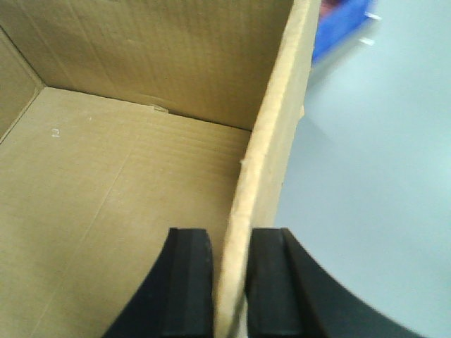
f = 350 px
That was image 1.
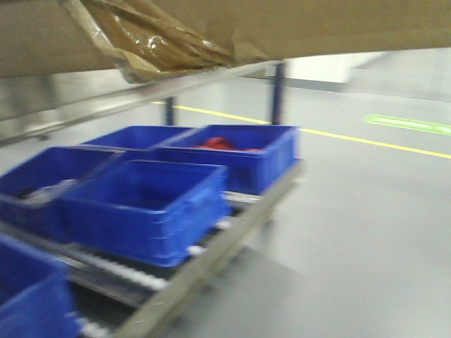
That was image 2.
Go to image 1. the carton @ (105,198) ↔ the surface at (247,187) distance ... 0.238 meters.
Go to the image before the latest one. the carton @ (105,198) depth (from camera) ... 0.313 meters.
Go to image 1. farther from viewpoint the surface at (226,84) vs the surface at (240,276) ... The surface at (226,84).
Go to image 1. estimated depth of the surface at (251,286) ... 0.086 meters.
